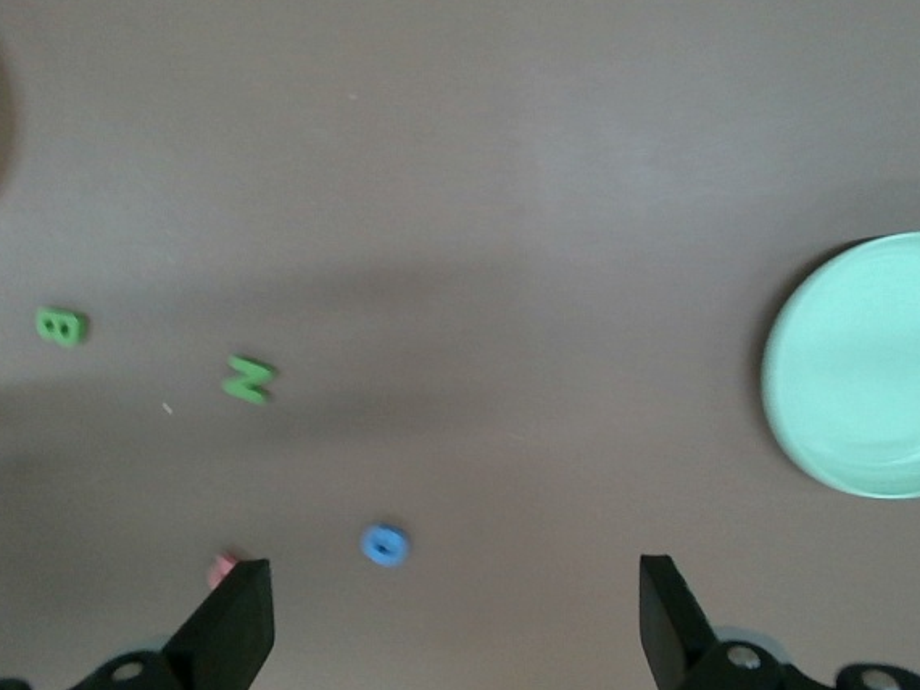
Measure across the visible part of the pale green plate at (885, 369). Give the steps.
Real span ≈ 19.3 cm
Edge pixels: (885, 237), (885, 497)
Span in pixels = 497 − 237 = 260 px
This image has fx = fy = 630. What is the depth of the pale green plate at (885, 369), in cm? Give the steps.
Depth = focal length × real span ÷ span in pixels = 630 × 19.3 ÷ 260 = 46.8 cm
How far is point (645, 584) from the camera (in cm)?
14.1
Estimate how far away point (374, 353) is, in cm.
47.6
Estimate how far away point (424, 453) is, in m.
0.490
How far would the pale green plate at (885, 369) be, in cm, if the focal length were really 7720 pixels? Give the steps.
Depth = focal length × real span ÷ span in pixels = 7720 × 19.3 ÷ 260 = 573.1 cm
